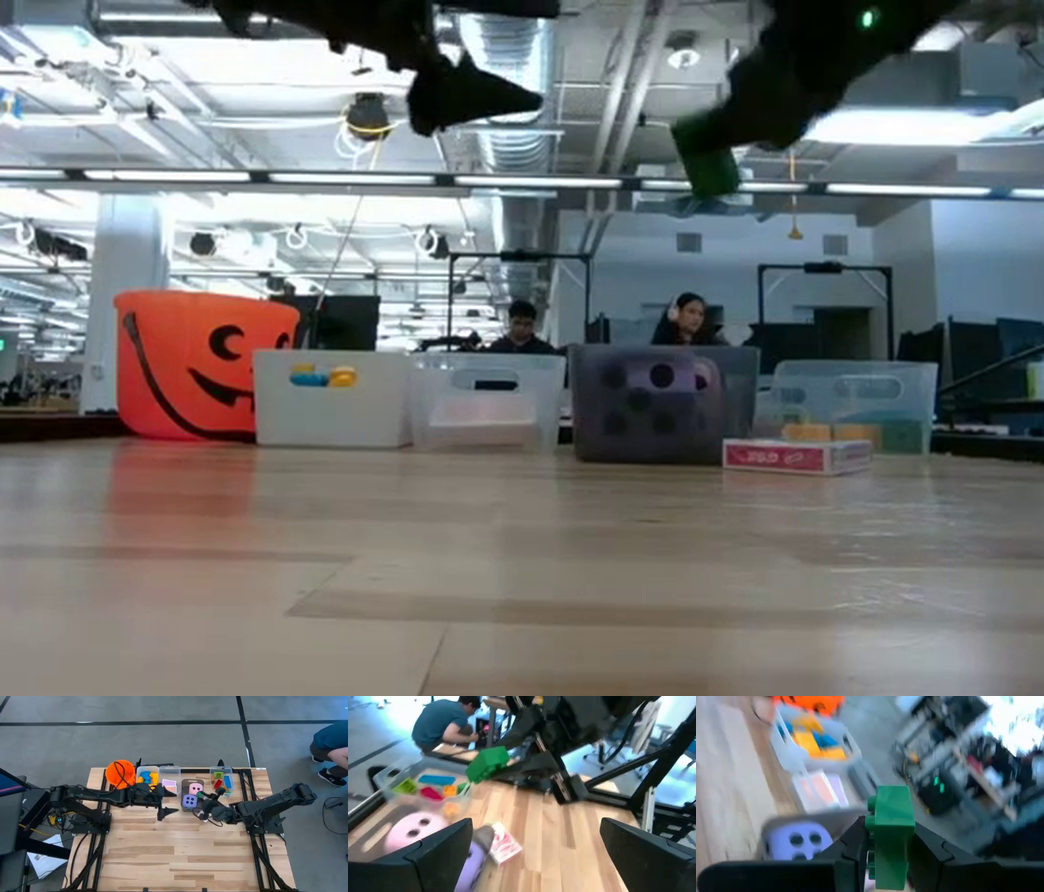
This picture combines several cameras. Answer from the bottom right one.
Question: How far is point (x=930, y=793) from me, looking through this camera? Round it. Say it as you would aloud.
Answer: nine feet

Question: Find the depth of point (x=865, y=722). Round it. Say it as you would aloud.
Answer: eleven feet

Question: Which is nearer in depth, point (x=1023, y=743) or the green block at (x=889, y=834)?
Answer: the green block at (x=889, y=834)

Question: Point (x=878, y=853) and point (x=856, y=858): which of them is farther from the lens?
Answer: point (x=878, y=853)

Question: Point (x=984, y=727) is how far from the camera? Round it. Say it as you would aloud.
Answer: nine feet

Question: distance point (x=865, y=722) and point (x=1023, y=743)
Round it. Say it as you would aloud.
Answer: eight feet

